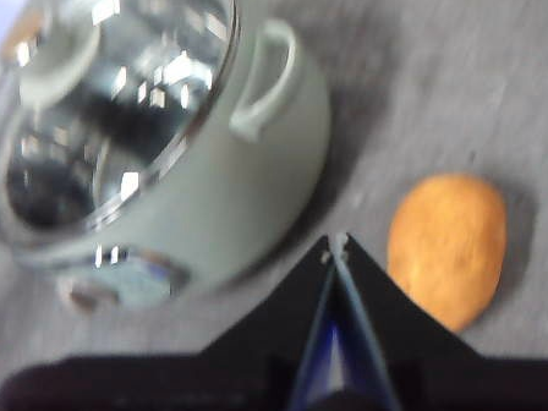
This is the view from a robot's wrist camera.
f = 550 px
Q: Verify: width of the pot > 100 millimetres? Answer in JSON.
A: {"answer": true}
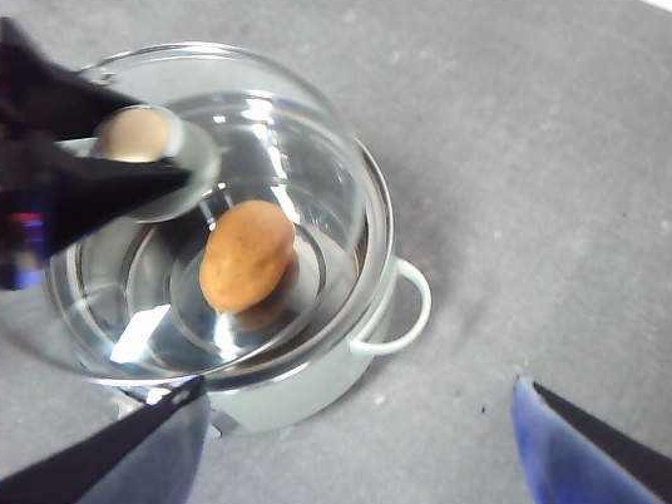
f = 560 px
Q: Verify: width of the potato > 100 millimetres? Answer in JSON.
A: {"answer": false}
